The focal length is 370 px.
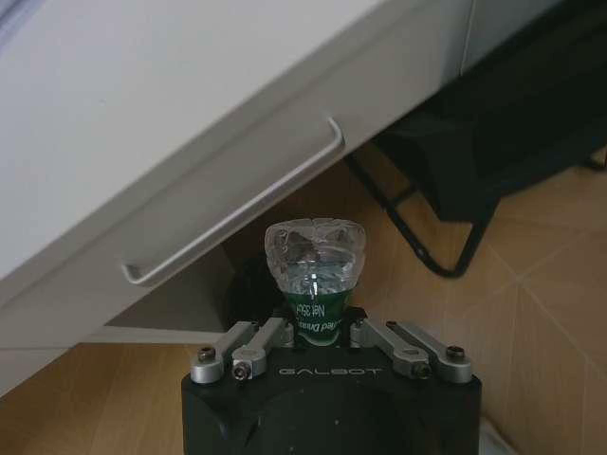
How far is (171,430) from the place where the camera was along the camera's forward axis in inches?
38.09

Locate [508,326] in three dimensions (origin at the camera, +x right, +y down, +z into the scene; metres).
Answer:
(0.490, 0.225, 0.861)

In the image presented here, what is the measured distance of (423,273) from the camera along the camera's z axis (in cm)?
95.1

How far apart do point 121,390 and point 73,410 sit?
0.522ft

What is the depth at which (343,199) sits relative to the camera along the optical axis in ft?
3.549

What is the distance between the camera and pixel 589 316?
32.79 inches

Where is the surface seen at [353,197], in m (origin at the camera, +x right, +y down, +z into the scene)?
(0.157, -0.095, 1.077)

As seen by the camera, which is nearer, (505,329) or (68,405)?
(505,329)

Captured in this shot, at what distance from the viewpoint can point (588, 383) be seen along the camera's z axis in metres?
0.792

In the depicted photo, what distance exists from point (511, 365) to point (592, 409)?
162mm

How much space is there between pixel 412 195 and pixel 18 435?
52.09 inches

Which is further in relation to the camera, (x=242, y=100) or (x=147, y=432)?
(x=147, y=432)

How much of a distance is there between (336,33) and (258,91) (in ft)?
0.225

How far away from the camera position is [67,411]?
3.491ft

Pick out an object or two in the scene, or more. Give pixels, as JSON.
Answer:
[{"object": "small clear bottle", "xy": [313, 261]}]

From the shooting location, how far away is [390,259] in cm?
98.5

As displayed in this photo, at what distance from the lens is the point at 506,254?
0.921 m

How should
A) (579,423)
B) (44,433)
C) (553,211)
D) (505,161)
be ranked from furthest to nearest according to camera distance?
(44,433) > (553,211) > (579,423) > (505,161)
